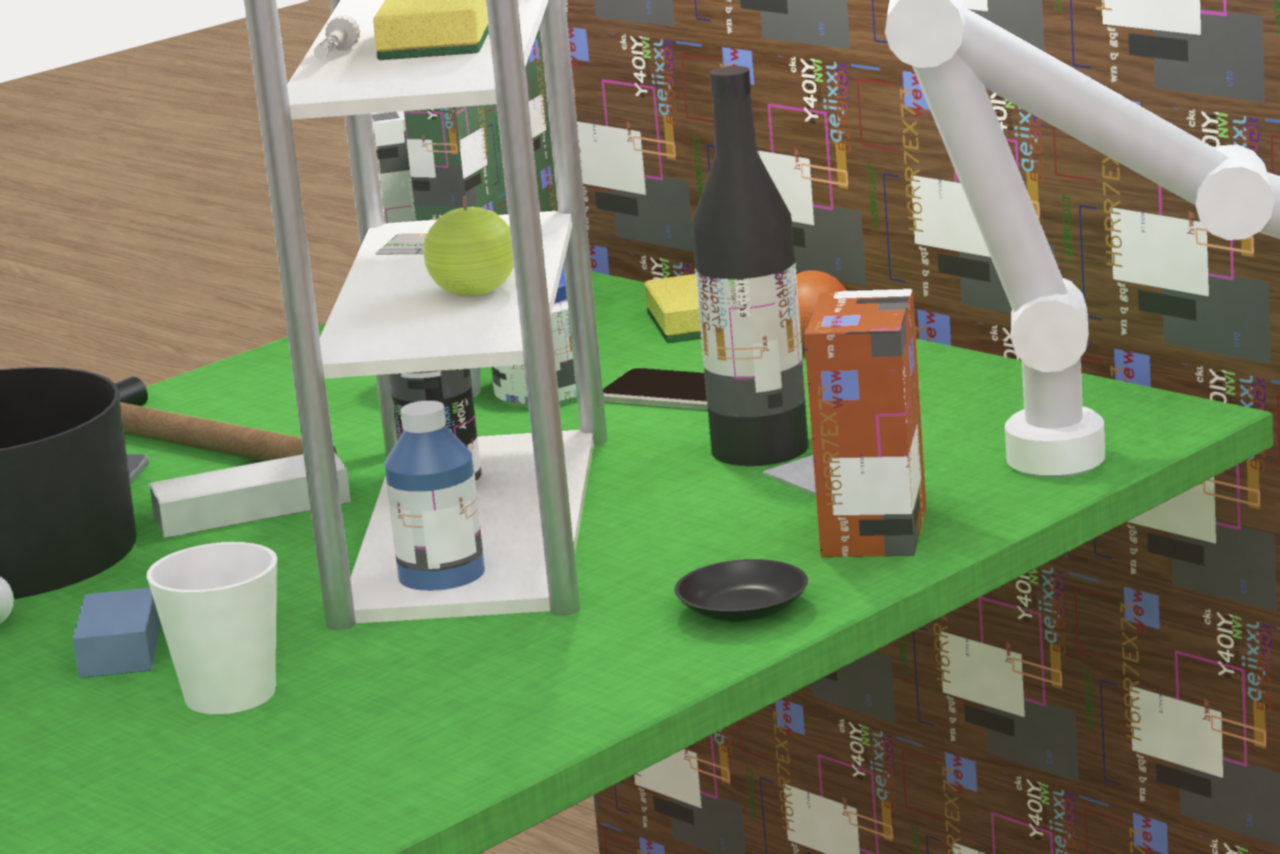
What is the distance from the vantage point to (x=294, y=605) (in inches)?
88.56

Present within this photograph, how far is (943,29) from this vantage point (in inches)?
88.63

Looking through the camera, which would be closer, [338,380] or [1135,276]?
[1135,276]

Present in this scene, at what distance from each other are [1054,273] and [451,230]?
445 millimetres

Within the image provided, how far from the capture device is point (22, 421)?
246.3 cm

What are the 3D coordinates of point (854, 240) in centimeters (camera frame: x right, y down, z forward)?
(18.7, -16.2, 276.4)

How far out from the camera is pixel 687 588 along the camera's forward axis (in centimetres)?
218.1

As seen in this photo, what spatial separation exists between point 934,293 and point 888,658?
370 millimetres

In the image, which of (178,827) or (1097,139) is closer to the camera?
(178,827)

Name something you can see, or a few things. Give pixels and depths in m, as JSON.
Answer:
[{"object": "bowl", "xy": [741, 589], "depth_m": 2.194}, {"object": "bottle", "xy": [433, 503], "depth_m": 2.204}]

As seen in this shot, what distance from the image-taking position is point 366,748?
201.1 cm

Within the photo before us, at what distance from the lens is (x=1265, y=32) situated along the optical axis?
7.845 feet

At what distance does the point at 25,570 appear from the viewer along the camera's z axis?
2.304 m

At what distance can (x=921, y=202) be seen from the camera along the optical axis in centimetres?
269.4

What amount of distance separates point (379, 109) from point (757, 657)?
437 millimetres

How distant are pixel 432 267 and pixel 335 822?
48.3 cm

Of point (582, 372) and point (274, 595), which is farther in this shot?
point (582, 372)

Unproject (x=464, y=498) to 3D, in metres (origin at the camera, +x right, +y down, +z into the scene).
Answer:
(-0.122, 0.050, 2.214)
